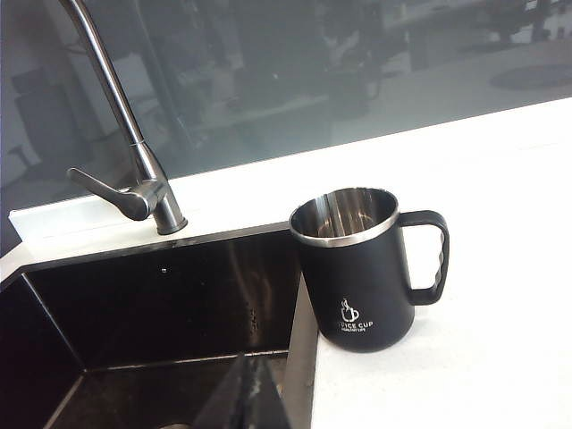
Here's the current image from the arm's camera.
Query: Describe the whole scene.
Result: A black mug with a metallic interior stands on a white countertop beside a dark recessed sink. A slim metal faucet with a side lever rises behind the sink on the left. Behind the counter is a glossy grey surface showing blurry reflections.
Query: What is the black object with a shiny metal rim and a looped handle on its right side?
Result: It is a black mug with a white logo on its front.
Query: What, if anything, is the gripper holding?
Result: Nothing
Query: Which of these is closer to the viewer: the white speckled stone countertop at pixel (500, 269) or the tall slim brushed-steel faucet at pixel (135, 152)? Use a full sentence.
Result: Depth-wise, of the white speckled stone countertop at pixel (500, 269) and the tall slim brushed-steel faucet at pixel (135, 152), the nearer is the white speckled stone countertop.
